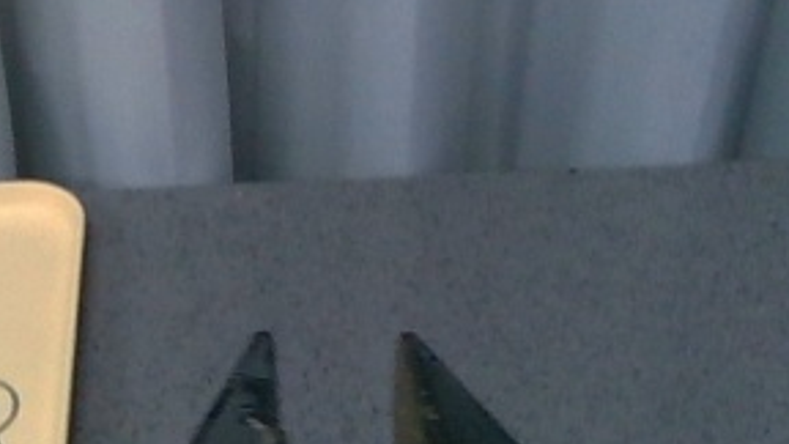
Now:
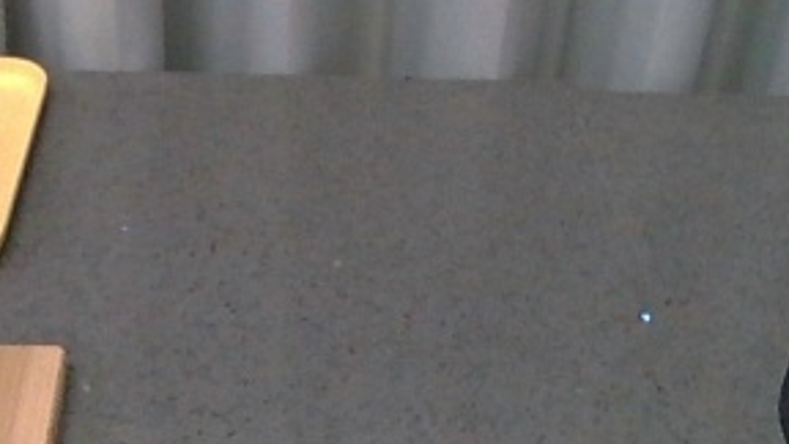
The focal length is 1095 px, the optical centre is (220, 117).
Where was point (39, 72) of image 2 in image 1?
[71, 202]
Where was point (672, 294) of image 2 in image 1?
out of view
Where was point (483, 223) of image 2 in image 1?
[770, 414]
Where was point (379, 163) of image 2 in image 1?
[580, 314]
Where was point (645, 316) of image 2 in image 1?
out of view
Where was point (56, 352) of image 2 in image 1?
out of view
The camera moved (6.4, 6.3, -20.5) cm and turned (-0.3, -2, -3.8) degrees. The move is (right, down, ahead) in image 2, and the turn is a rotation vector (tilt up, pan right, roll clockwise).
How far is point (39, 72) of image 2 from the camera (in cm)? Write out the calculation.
In image 1: (71, 202)
Lens distortion: small
Corrected for the turn = (71, 202) rotated by (0.3, 2, 3.8) degrees = (105, 187)
Shift in y = 187 - 72 = 115 px
Pixels from centre = 187 - 117 = 70 px
Depth = (focal length * move down - pixels from centre * move ahead) / shift = (1095 * 6.3 - 70 * (-20.5)) / 115 = (6898.5 - (-1435)) / 115 = 8333.5 / 115 = 72.5 cm
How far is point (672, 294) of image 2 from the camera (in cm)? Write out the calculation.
In image 1: out of view, so can't triangulate
Depth by eye ≈ 54.2 cm
